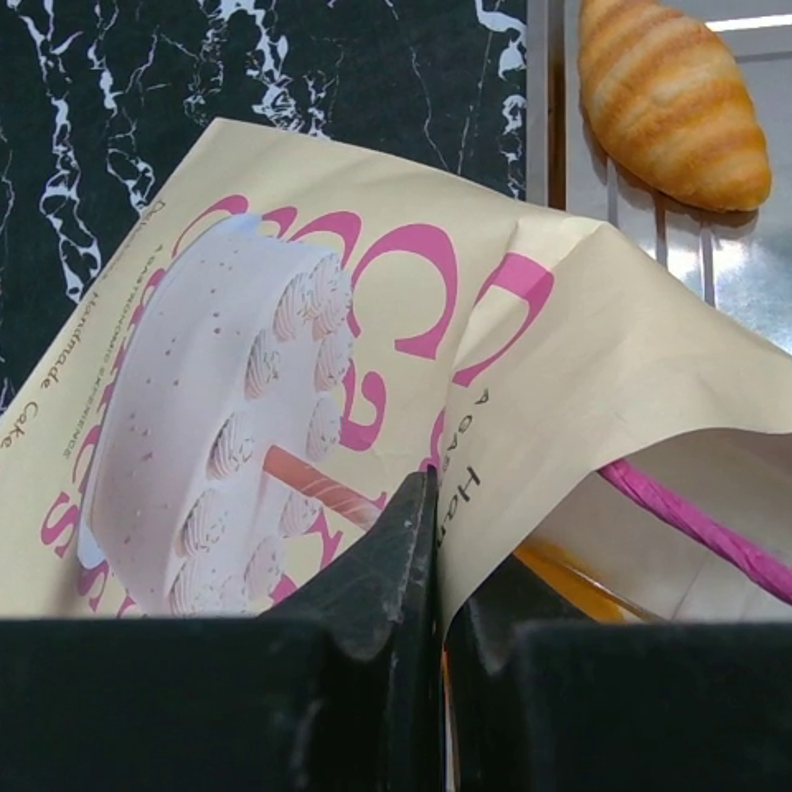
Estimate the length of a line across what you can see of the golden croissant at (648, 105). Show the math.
True size ≈ 7.7 cm
Edge pixels: (583, 105), (753, 105)
Size in the image = 753 − 583 = 170 px
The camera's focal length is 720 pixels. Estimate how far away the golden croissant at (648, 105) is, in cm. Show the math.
Distance = focal length × true size ÷ size in the image = 720 × 7.7 ÷ 170 = 32.6 cm
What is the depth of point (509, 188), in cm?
36.8
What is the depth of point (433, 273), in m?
0.151
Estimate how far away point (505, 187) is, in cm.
36.8
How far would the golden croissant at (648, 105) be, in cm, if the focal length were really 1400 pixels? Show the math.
Distance = focal length × true size ÷ size in the image = 1400 × 7.7 ÷ 170 = 63.4 cm
